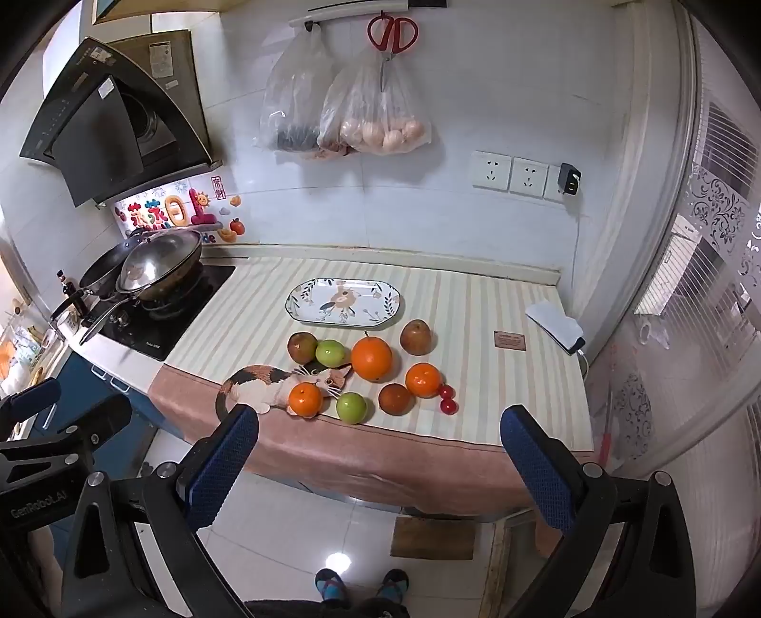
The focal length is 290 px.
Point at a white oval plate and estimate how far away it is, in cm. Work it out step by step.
Pixel: (355, 303)
Edges: (286, 299), (399, 306)
Span in the image = sqrt((399 - 286)^2 + (306 - 299)^2) = 113 px
Physical span: about 28.0 cm
Depth = focal length * physical span / span in the image = 290 * 28.0 / 113 = 71.9 cm
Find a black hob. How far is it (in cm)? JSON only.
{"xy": [151, 329], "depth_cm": 69.5}
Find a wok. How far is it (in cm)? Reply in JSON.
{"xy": [160, 262], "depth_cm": 63.6}
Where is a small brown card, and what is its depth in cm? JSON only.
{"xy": [503, 340], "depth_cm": 61.2}
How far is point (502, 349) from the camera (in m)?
0.592
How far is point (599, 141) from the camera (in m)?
0.424
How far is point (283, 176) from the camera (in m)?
0.696
